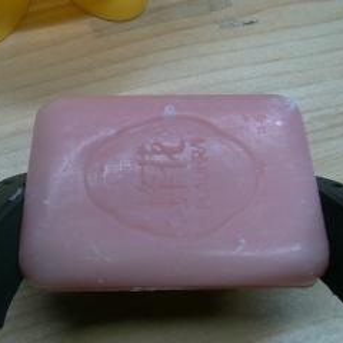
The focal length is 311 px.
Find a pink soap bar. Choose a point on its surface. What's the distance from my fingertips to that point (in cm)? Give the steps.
Where the fingertips would meet: pixel (162, 192), depth ≈ 11.4 cm
Pink soap bar: pixel (173, 189), depth ≈ 7.4 cm
Ahead = object depth - fingertip depth = 7.4 - 11.4 = -4.0 cm
Right of the fingertips ≈ -0.1 cm
Down from the fingertips ≈ -0.3 cm
Straight-line distance = √(ahead² + right² + down²) = √((-4.0)² + (-0.1)² + (-0.3)²) = 4.0 cm
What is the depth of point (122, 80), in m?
0.127
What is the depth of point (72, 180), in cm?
7.5
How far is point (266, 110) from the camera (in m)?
0.082
